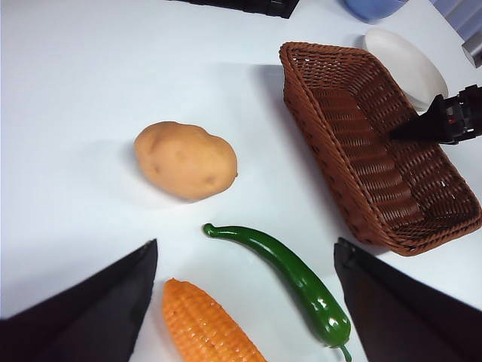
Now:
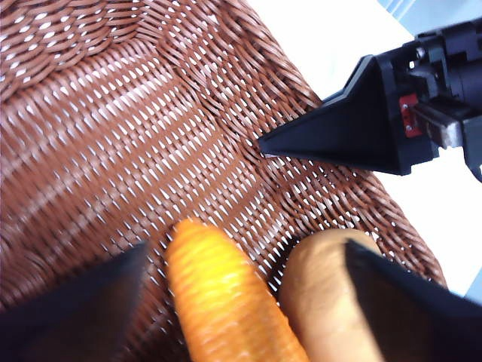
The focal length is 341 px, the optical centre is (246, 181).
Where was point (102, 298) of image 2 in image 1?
on the gripper
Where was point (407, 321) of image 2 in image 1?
on the gripper
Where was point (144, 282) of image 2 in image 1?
on the gripper
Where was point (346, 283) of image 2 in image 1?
on the gripper
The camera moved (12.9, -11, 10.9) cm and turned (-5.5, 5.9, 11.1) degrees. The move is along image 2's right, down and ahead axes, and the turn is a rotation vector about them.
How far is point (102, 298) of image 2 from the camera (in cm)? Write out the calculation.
In image 1: it moves with the camera, so can't triangulate
Depth ≈ 7.5 cm
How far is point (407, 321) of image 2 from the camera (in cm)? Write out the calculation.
In image 1: it moves with the camera, so can't triangulate
Depth ≈ 5.9 cm
